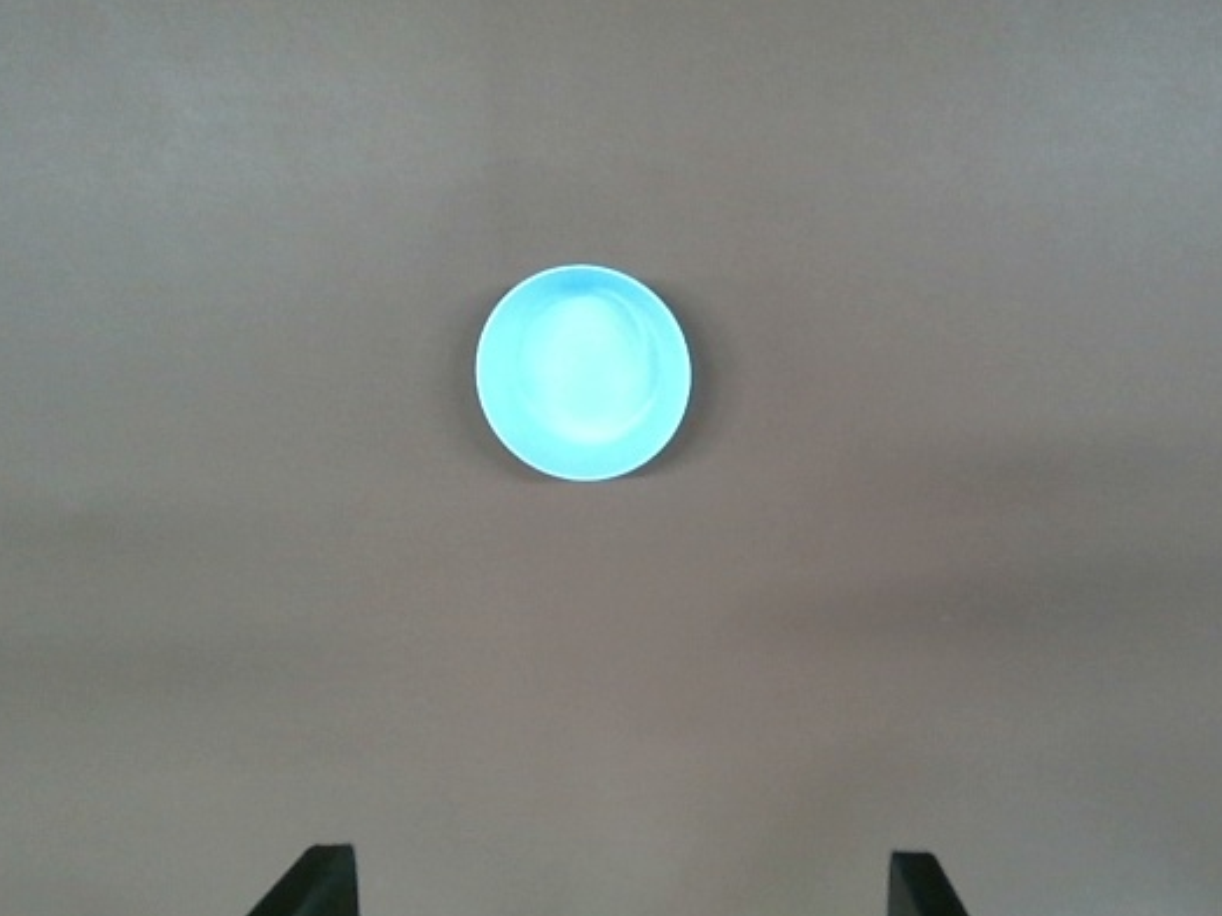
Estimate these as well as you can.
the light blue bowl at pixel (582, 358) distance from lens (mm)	543
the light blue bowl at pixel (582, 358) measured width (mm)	121
